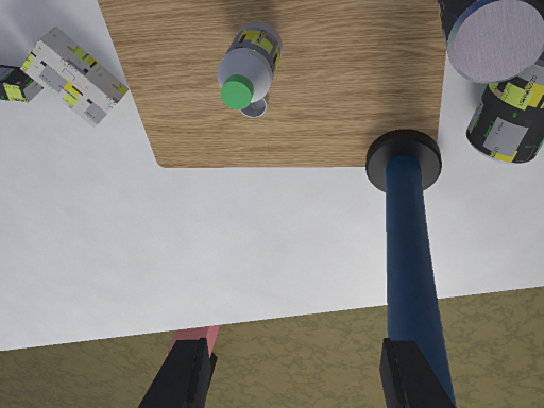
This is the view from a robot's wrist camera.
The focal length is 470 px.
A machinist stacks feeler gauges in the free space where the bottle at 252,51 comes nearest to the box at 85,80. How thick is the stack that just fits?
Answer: 15.3 centimeters
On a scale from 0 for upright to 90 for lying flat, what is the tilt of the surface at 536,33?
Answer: 90°
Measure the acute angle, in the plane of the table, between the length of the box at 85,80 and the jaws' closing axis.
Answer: 47°
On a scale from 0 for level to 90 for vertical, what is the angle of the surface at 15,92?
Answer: 0°
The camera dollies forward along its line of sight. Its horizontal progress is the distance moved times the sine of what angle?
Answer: 43°
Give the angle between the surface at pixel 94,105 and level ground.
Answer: 0°
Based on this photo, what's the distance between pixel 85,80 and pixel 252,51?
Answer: 22.0 centimeters
